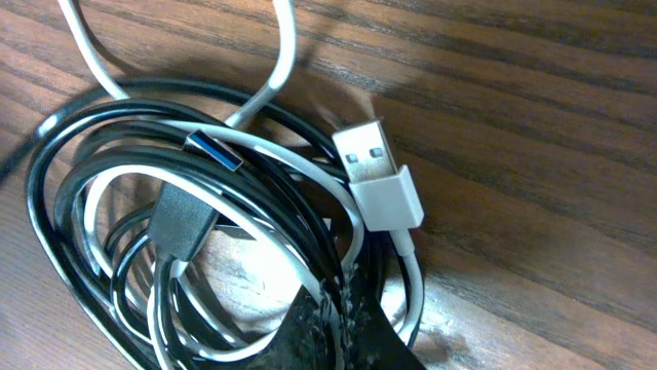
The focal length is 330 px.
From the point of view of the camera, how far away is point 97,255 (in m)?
0.121

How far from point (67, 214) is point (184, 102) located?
0.201 ft

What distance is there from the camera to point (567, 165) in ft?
0.251

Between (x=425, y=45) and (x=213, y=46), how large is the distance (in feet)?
0.194

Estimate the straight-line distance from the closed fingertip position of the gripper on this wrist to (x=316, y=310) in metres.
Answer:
0.020

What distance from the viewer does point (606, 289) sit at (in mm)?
81

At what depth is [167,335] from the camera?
0.111 m

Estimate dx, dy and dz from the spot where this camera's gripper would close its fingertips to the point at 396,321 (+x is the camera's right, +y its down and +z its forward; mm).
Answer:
(22, 7, 6)

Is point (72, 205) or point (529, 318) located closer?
point (529, 318)

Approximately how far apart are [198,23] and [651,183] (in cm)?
12.0

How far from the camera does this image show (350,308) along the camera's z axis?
0.075 meters

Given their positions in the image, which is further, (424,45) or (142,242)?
(142,242)

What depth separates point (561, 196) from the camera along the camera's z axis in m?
0.079

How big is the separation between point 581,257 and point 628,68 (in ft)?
0.143

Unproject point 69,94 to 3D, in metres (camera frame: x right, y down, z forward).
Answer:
(-0.092, -0.032, 0.119)

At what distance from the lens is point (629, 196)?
7.4 centimetres

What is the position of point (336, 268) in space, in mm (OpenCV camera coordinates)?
(3, 22, 88)

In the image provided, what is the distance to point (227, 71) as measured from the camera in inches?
3.80

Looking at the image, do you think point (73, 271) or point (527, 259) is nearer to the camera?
point (527, 259)

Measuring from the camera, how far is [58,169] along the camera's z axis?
13.0 centimetres

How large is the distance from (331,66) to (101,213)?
0.351 feet

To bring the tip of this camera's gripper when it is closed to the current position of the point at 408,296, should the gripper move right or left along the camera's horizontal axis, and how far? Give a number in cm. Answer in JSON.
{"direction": "right", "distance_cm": 2.3}

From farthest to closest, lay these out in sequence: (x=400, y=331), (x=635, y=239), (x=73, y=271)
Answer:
(x=73, y=271) > (x=400, y=331) > (x=635, y=239)

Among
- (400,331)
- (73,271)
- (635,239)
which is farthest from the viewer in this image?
(73,271)

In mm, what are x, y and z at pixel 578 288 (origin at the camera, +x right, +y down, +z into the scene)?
(64, 26, 83)

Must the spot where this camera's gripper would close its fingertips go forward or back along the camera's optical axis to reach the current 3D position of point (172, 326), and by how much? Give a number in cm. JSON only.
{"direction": "forward", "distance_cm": 1.8}

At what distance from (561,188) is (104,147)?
5.38 inches
